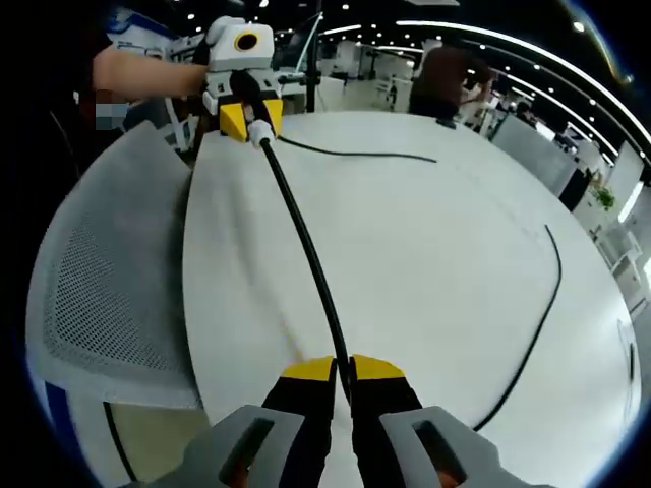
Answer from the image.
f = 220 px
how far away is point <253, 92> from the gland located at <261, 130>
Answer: 3.3 inches
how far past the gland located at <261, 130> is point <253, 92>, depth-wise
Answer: 1.0 inches
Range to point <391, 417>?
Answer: 2.0 inches
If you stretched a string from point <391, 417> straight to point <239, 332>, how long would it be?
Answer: 6.4 inches
